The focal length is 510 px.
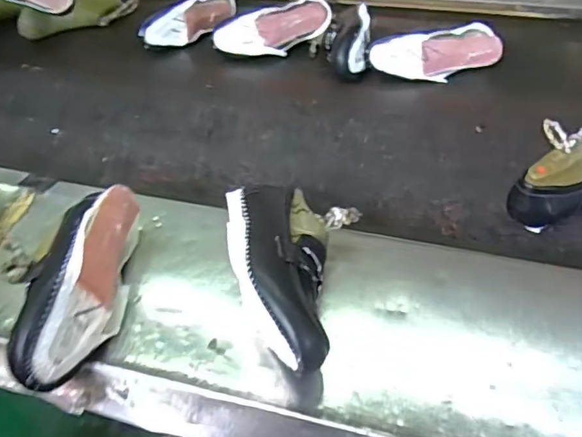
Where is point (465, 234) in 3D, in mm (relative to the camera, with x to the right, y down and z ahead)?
(215, 19, 636)

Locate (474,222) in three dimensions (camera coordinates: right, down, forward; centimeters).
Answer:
(23.3, 0.4, 65.5)

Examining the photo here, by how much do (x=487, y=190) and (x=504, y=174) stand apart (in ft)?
0.13

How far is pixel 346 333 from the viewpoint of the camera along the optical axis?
19.78 inches

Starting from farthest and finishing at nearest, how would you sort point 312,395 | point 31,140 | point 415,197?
1. point 31,140
2. point 415,197
3. point 312,395

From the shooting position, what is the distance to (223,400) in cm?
46.8

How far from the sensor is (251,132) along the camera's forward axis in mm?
804

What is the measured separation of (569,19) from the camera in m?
1.04

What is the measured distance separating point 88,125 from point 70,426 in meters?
0.70

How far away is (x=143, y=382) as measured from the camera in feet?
1.60

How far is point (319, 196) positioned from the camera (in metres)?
0.70

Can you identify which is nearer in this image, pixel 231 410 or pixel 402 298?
pixel 231 410

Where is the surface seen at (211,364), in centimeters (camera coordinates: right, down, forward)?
(-7.5, 13.8, 49.3)

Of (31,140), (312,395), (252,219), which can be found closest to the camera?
(312,395)

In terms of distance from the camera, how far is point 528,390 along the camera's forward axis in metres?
0.46

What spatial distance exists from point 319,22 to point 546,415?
2.497ft

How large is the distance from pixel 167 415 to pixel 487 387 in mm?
289

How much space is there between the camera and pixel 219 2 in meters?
1.03

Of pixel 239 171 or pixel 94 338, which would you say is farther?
pixel 239 171

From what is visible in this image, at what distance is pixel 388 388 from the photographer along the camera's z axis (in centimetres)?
46.6

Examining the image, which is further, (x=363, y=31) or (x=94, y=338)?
(x=363, y=31)

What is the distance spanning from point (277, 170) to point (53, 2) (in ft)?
1.85

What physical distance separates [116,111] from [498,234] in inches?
24.74
